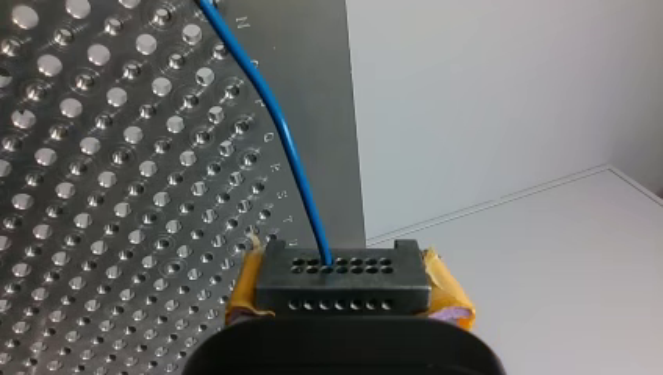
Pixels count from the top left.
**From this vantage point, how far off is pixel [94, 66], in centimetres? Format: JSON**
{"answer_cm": 20.4}

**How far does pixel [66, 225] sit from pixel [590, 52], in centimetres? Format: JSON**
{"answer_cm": 127.3}

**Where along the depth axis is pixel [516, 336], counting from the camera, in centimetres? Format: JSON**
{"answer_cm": 100.3}

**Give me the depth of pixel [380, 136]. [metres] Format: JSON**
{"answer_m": 1.116}

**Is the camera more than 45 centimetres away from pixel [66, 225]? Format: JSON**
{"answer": false}

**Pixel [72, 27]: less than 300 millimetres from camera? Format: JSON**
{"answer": true}

